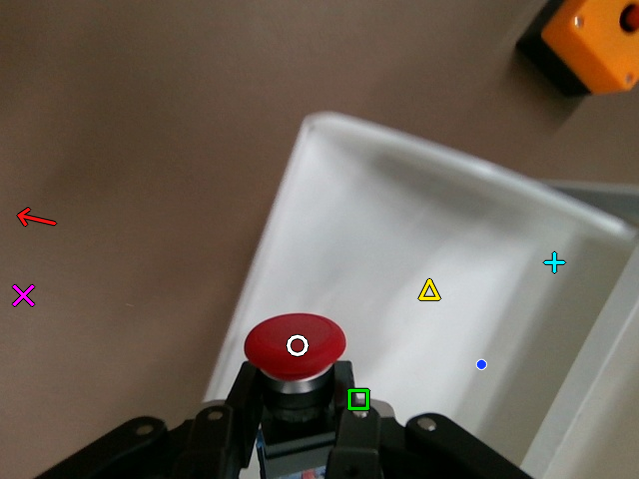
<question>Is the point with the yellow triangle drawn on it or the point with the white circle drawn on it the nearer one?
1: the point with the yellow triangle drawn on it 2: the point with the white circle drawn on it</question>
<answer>2: the point with the white circle drawn on it</answer>
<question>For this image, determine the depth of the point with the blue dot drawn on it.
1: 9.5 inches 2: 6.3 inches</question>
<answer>1: 9.5 inches</answer>
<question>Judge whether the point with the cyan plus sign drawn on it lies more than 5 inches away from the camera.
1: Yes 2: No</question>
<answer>1: Yes</answer>
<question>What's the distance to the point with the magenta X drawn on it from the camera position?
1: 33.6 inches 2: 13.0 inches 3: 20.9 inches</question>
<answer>2: 13.0 inches</answer>
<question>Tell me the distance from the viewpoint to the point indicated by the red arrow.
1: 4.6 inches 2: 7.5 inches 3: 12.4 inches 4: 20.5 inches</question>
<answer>3: 12.4 inches</answer>
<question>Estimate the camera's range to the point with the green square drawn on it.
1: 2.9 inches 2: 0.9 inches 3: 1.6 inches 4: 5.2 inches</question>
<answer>4: 5.2 inches</answer>
